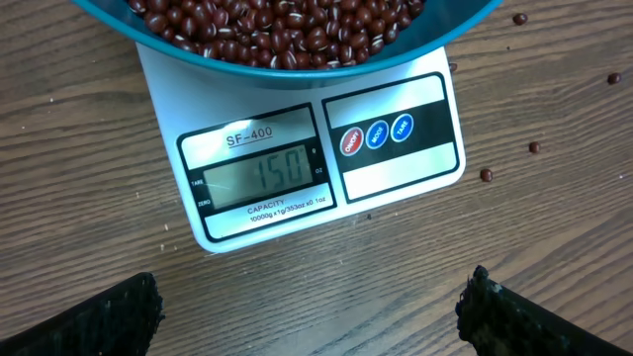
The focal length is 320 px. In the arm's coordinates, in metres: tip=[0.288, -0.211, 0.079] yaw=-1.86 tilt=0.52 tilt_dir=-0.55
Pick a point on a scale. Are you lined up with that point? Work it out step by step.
Scale: pixel (397, 173)
Spot straight below the gripper: (294, 245)
Error right in the picture: about 0.054 m
Error up in the picture: about 0.040 m
Picture right, in the arm's axes = (cos(yaw), sin(yaw)) = (cos(-1.86), sin(-1.86)) = (-0.285, -0.958)
Picture up, in the arm's axes = (-sin(yaw), cos(yaw)) = (0.958, -0.285)
Move = error right * picture right + error up * picture up = 0.054 * (-0.285, -0.958) + 0.040 * (0.958, -0.285) = (0.023, -0.063) m
Goal = tip + move = (0.288, -0.211) + (0.023, -0.063) = (0.311, -0.274) m
Distance to move = sqrt(0.023^2 + (-0.063)^2) = 0.067 m
Lined up (within 0.02 m)? 0.067 >= 0.02, so no
